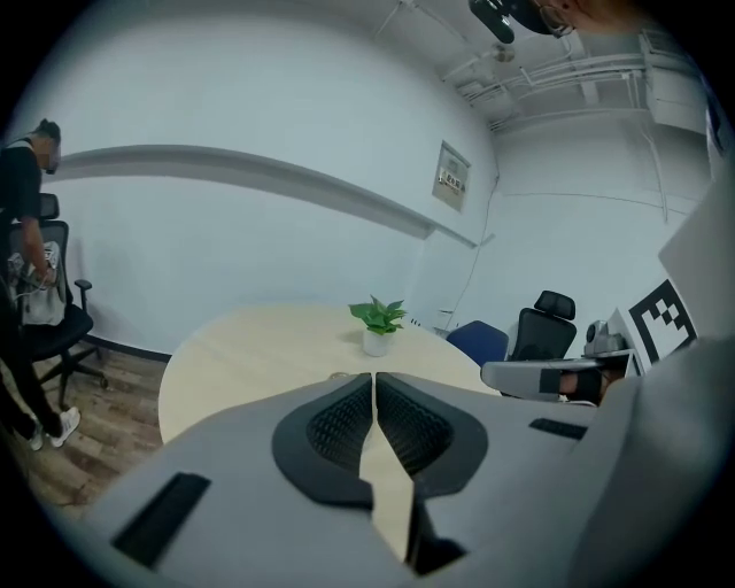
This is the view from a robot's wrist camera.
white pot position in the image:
[376, 341]
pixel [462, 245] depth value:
160.0cm
